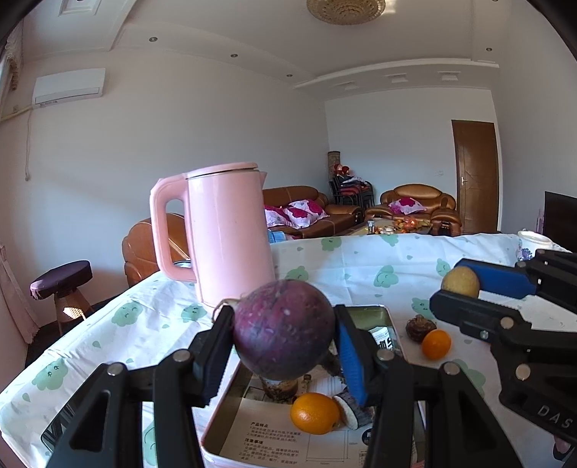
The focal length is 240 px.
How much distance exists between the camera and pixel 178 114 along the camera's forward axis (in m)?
2.211

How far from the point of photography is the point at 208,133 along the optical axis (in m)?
2.558

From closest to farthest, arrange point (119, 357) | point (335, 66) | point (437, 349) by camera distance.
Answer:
1. point (437, 349)
2. point (119, 357)
3. point (335, 66)

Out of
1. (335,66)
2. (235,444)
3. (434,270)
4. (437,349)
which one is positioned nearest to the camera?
(235,444)

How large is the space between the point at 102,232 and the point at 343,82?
4335mm

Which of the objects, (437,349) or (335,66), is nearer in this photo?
(437,349)

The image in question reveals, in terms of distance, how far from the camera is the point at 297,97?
3838 millimetres

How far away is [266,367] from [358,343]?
3.9 cm

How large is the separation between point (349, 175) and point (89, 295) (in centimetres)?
438.3

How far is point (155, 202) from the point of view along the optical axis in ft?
0.976

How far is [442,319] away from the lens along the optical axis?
0.100 m

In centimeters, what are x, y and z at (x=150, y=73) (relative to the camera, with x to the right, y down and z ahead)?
(-152.0, -185.6, 181.7)

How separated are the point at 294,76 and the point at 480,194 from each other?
12.727 feet

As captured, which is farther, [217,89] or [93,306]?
[217,89]

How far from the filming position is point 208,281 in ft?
1.113

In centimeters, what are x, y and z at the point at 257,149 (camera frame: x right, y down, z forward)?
(-43.7, -122.7, 320.8)

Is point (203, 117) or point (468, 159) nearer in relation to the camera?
point (203, 117)

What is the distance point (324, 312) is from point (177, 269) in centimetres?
30.7

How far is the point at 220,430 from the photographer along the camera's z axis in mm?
124

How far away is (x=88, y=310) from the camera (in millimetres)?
1232

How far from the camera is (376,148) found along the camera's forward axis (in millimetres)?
4127

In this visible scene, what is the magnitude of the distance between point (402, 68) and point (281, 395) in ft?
13.885

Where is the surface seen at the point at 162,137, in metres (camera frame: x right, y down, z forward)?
(-1.344, -1.077, 2.109)
